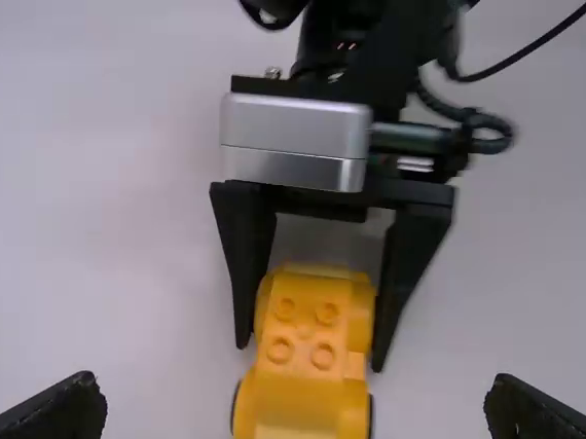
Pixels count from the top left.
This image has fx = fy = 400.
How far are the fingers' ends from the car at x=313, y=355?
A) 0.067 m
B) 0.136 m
A)
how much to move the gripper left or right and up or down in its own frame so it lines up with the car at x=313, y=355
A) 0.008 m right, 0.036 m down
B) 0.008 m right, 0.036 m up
A)
